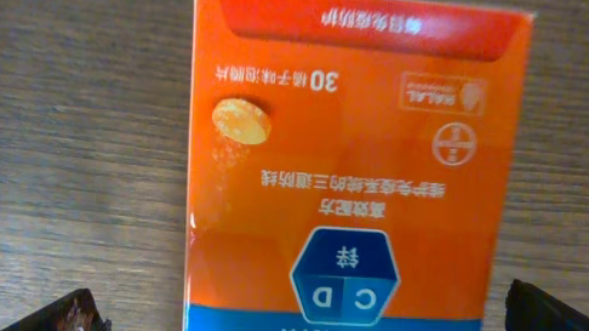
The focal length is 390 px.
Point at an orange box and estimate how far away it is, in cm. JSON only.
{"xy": [356, 132], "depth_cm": 7.8}
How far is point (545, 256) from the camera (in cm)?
12.2
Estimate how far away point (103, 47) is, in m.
0.108
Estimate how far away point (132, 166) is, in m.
0.113
